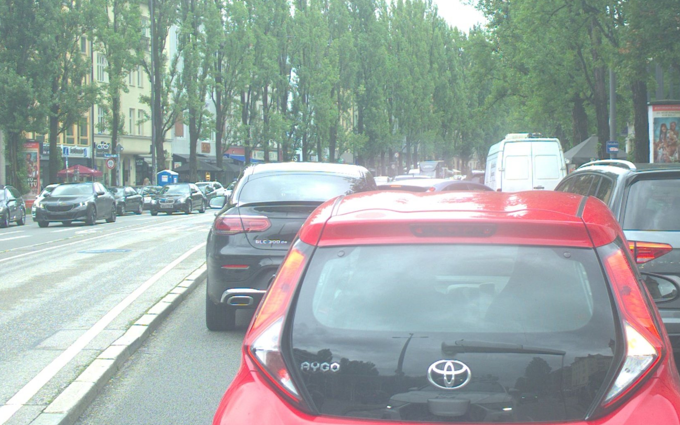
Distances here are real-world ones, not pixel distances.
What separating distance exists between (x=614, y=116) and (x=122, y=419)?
46.2 m

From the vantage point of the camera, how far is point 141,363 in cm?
1115

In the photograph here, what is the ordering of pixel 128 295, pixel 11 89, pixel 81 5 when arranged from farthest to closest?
pixel 81 5 > pixel 11 89 > pixel 128 295

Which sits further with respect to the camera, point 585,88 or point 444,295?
point 585,88

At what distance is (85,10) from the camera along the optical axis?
79.5 m

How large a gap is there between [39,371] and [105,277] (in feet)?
30.1

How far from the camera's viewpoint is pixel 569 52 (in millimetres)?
51738

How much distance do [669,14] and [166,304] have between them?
61.9ft

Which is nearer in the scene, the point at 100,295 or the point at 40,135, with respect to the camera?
the point at 100,295

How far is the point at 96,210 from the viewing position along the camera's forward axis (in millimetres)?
47877

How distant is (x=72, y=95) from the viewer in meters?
80.0

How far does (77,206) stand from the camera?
157ft

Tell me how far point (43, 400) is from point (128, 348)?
103 inches

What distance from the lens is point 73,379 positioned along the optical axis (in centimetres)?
974

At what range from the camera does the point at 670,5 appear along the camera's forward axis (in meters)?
31.3

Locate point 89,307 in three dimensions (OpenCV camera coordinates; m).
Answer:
(-2.62, 0.99, 14.79)

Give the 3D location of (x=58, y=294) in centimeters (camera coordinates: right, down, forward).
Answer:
(-327, 95, 1644)

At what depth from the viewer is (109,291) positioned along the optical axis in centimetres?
1699

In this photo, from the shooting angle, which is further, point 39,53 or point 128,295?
point 39,53

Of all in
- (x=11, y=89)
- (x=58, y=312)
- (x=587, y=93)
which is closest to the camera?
(x=58, y=312)

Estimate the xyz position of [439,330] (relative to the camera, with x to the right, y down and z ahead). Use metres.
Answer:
(0.36, 0.42, 5.05)

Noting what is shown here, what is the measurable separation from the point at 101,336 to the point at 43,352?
993 mm

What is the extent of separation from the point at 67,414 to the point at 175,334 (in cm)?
446
